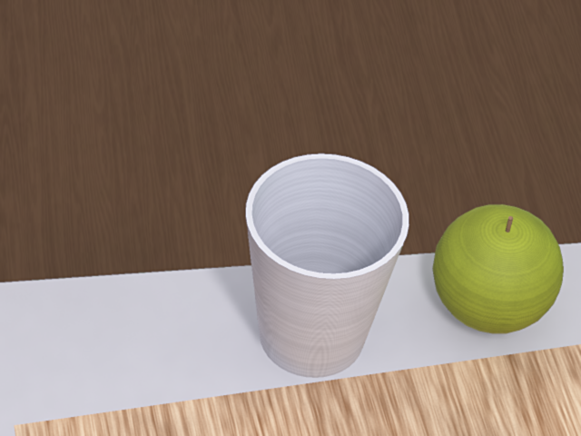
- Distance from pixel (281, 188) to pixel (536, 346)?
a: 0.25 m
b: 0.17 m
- b: 0.17 m
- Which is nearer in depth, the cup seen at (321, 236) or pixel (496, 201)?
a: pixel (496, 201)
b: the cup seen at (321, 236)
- b: the cup seen at (321, 236)
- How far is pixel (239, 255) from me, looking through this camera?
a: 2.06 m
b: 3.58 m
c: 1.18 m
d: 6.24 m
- a: 2.06 m
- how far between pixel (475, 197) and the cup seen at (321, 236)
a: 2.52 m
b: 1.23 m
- b: 1.23 m
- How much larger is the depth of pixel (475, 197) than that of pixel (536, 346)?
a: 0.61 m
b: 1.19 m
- b: 1.19 m
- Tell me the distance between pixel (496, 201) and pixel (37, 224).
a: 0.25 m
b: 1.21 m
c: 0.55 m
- c: 0.55 m
